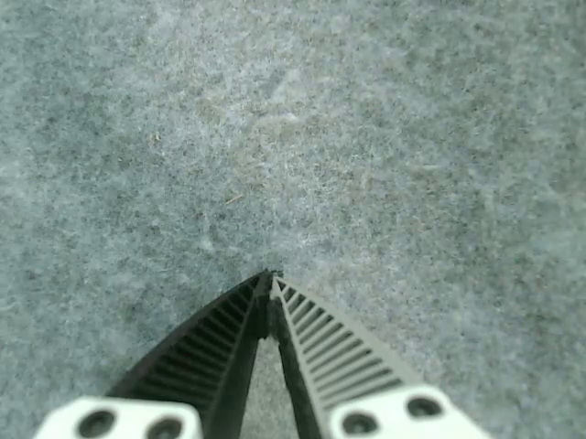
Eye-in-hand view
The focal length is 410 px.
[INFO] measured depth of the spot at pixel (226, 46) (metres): 0.145
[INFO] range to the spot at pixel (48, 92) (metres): 0.143
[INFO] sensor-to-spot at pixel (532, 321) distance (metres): 0.133
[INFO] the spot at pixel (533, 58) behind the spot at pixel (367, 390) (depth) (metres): 0.066
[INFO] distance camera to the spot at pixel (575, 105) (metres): 0.141
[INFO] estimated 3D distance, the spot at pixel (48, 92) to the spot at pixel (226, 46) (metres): 0.064
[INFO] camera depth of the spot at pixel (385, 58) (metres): 0.143
